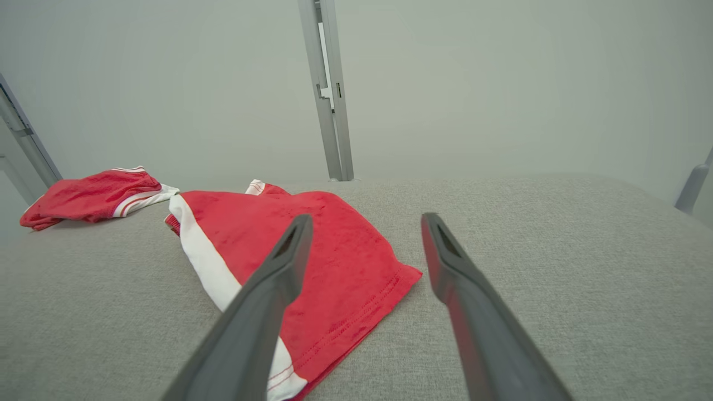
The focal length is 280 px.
Compare the spot at pixel (532, 310) with the spot at pixel (278, 89): which one is closer to the camera?
Answer:
The spot at pixel (532, 310)
Assess if the spot at pixel (93, 363) is at a larger distance from the camera than the spot at pixel (128, 257). Answer yes or no.
Answer:
No
Say whether the spot at pixel (373, 245) is located less than 20 centimetres from the camera that shot this. Answer yes or no.
Answer:
No
Distance from the spot at pixel (532, 310) to the spot at pixel (373, 245) (centimeters)?
Answer:
14.3 centimetres
I want to know how far the spot at pixel (102, 314) is from the camera. Use centimeters.
Answer:
26.1 centimetres
I'd like the distance from the camera to the spot at pixel (541, 239). Use centimeters.
Answer:
29.7 centimetres
Can you measure the spot at pixel (102, 314) to the spot at pixel (278, 89) (centimeters)?
Answer:
61.3 centimetres
